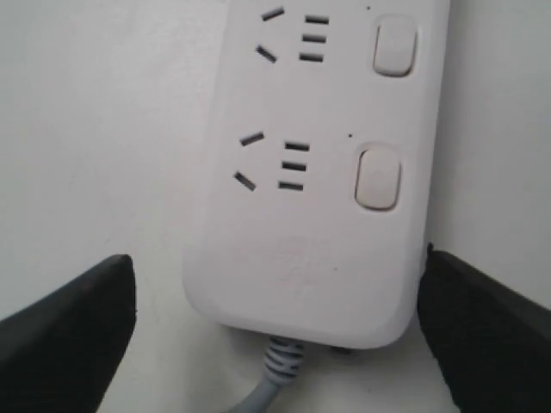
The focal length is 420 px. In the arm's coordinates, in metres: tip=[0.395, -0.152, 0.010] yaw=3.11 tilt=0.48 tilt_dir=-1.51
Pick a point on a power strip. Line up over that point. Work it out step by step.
Power strip: pixel (305, 249)
Going straight down, the gripper lands at: (280, 299)
Gap right in the image: about 0.008 m
Gap up in the image: about 0.014 m
Image right, in the arm's axes = (cos(yaw), sin(yaw)) = (cos(3.11), sin(3.11)) = (-1.000, 0.032)
Image up, in the arm's axes = (-sin(yaw), cos(yaw)) = (-0.032, -1.000)
Move = gap right * image right + gap up * image up = 0.008 * (-1.000, 0.032) + 0.014 * (-0.032, -1.000) = (-0.008, -0.014) m
New position = tip + move = (0.395, -0.152) + (-0.008, -0.014) = (0.387, -0.166) m
Distance to move = sqrt((-0.008)^2 + (-0.014)^2) = 0.016 m
Lined up before moving (within 0.02 m)? 0.016 < 0.02, so yes
